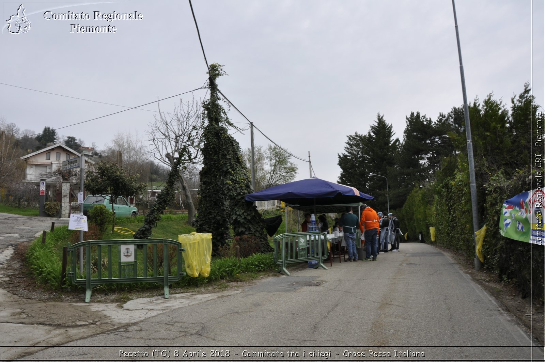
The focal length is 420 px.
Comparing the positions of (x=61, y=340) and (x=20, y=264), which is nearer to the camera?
(x=61, y=340)

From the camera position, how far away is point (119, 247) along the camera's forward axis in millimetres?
7973

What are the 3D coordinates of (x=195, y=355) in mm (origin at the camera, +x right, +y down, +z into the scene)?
(-852, 1926, 4660)

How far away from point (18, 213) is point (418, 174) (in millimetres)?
42317

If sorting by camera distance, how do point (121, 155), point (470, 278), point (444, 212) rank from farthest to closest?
point (121, 155), point (444, 212), point (470, 278)

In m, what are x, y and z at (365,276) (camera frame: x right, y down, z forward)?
(2.30, 2.36, 10.46)

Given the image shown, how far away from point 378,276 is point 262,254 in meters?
3.38

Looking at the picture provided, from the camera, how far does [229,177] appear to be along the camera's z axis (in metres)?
14.3

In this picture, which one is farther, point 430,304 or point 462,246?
point 462,246

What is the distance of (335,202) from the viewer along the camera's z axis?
16250mm

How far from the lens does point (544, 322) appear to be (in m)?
5.39

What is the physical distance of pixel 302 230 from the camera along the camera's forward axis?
615 inches

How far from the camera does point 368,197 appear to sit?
634 inches

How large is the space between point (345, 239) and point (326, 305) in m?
7.27

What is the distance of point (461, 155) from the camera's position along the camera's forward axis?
13047 mm

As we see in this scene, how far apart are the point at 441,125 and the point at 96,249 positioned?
1987 inches

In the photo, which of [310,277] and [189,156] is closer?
[310,277]

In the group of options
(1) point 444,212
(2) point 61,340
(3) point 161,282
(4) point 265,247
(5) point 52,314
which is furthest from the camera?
(1) point 444,212

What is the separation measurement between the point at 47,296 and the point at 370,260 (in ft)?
33.0

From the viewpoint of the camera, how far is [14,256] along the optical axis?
467 inches

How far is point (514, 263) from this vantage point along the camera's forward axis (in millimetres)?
7133

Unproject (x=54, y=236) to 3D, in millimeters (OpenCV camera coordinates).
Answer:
(-7385, 1871, 14305)

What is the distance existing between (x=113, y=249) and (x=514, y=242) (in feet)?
24.9
